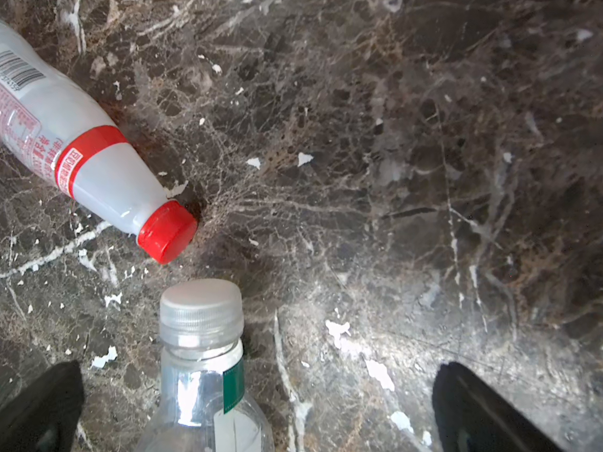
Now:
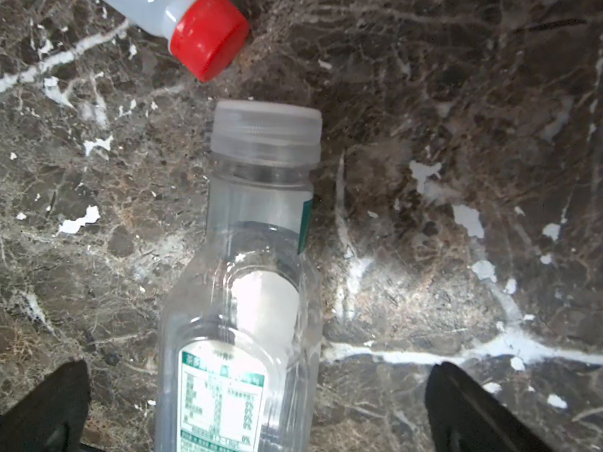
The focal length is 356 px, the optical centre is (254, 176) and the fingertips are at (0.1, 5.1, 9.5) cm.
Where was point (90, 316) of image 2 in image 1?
[115, 437]
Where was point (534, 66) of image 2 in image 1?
[403, 245]
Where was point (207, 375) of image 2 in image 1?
out of view
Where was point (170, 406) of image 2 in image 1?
out of view
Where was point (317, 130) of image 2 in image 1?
[230, 312]
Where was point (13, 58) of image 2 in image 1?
[60, 236]
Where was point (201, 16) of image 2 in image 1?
[157, 222]
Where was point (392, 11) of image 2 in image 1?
[293, 203]
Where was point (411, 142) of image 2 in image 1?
[323, 304]
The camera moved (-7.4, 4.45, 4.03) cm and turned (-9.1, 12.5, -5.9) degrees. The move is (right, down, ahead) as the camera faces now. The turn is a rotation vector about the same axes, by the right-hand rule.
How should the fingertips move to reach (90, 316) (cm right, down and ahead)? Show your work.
Match in image 1: (115, 437)
Lens distortion: small
Without the rotation = (115, 437) rotated by (9.1, -12.5, 5.9) degrees = (10, 364)
Disparity in x = 10 - 90 = -80 px
Pixels from centre = 10 - 254 = -244 px
Depth = (focal length * move right - pixels from centre * move ahead) / disparity = (356 * (-7.4) - (-244) * 4.03) / (-80) = (-2634.4 - (-983.32)) / (-80) = -1651.08 / (-80) = 20.6 cm
Right of the camera: about -9.5 cm
Down from the camera: about 7.6 cm
Offset = (right, down, depth) - fingertips = (-9.5, 7.6, 20.6) - (0.1, 5.1, 9.5) = (-9.6, 2.5, 11.1) cm
Between the fingers? no
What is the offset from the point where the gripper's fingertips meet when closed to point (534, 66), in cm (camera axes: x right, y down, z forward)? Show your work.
Match in image 1: (403, 245)
Lens distortion: small
Without the rotation = (403, 245) rotated by (9.1, -12.5, 5.9) degrees = (312, 195)
Disparity in x = 312 - 534 = -222 px
Pixels from centre = 312 - 254 = 58 px
Depth = (focal length * move right - pixels from centre * move ahead) / disparity = (356 * (-7.4) - 58 * 4.03) / (-222) = (-2634.4 - 233.74) / (-222) = -2868.14 / (-222) = 12.9 cm
Right of the camera: about 10.1 cm
Down from the camera: about -3.7 cm
Offset = (right, down, depth) - fingertips = (10.1, -3.7, 12.9) - (0.1, 5.1, 9.5) = (10.0, -8.8, 3.4) cm
Between the fingers? no
